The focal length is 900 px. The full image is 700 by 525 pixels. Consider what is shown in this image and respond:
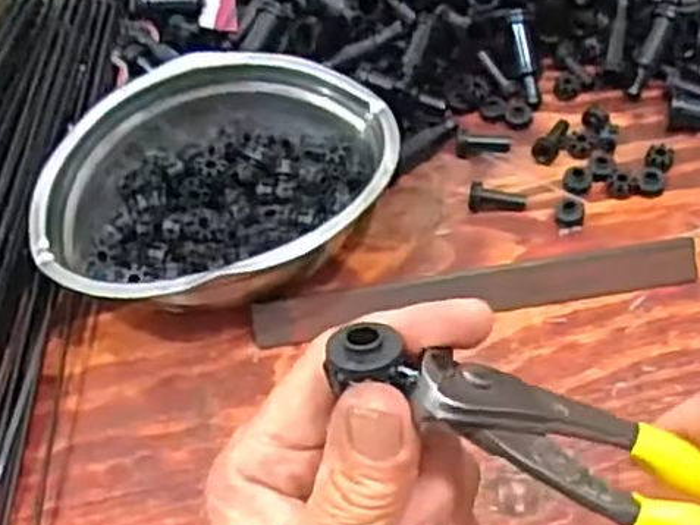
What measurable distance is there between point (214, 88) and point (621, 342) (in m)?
0.308

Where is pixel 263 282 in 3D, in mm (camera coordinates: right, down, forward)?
(-51, 12, 558)

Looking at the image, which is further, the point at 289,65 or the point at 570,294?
the point at 289,65

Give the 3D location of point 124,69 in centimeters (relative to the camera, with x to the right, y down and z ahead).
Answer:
(-15.7, -13.5, 67.3)

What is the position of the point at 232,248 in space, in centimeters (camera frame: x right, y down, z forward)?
(-7.0, -0.8, 56.3)

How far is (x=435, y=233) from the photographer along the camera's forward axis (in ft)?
1.907

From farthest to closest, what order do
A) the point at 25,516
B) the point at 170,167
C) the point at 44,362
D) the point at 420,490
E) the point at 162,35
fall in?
the point at 162,35 > the point at 170,167 > the point at 44,362 > the point at 25,516 > the point at 420,490

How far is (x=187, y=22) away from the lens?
27.80 inches

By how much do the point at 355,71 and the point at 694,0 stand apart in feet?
0.821

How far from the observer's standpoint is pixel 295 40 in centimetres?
66.2

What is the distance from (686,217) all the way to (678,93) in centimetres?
9.7

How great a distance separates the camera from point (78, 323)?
569 millimetres

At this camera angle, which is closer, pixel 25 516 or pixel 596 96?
pixel 25 516

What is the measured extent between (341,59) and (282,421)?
1.475 feet

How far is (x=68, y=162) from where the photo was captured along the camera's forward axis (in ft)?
1.884

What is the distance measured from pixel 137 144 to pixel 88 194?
6.0 cm

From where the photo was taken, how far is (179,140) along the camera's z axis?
2.068 feet

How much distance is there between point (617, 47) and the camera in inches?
25.34

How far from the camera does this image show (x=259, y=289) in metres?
0.557

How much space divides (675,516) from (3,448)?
41.1 centimetres

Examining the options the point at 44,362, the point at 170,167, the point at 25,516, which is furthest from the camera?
the point at 170,167

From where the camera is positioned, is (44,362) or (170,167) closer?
(44,362)

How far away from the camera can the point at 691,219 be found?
0.563 metres
